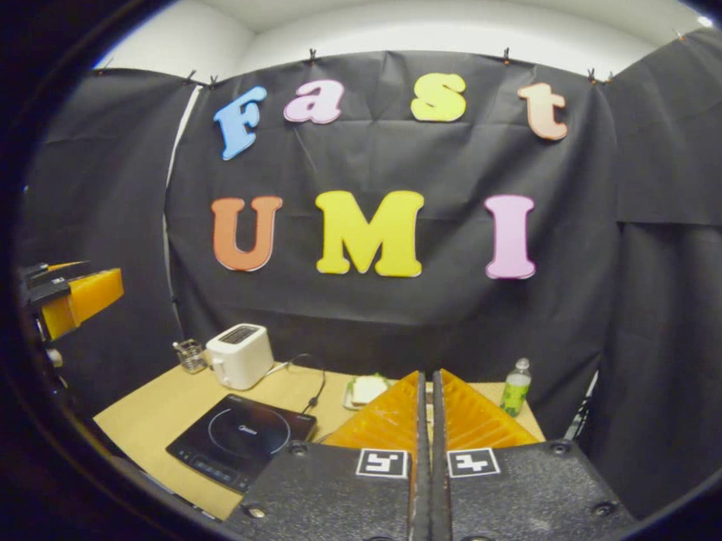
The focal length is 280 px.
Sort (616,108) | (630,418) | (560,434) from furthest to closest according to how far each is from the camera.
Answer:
1. (560,434)
2. (616,108)
3. (630,418)

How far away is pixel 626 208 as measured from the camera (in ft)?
1.956

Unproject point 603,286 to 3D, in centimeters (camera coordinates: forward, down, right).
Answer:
(70.3, 7.2, 84.7)

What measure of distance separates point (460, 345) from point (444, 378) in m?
0.852

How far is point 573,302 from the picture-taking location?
75.8 centimetres

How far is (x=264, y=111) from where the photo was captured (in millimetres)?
927

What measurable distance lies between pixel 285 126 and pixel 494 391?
1290 millimetres

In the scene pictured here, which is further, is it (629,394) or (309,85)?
(309,85)

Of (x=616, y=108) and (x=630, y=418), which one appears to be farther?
(x=616, y=108)

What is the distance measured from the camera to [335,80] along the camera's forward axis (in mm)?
876

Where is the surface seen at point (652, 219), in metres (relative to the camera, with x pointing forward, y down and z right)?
(0.472, -0.177, 0.861)

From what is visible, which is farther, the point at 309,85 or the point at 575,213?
the point at 309,85

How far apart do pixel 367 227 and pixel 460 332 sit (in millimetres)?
515

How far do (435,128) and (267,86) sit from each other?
0.782 meters

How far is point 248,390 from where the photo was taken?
0.738 metres

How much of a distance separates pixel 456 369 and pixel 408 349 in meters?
0.200

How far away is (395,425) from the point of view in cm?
9.1

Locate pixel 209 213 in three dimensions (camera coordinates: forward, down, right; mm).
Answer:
(980, -249, -624)

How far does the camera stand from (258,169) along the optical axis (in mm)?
952

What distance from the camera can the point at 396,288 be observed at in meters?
0.918

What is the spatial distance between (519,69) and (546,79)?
0.400 feet

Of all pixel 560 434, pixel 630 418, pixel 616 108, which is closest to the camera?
pixel 630 418

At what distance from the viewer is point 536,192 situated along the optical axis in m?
0.746
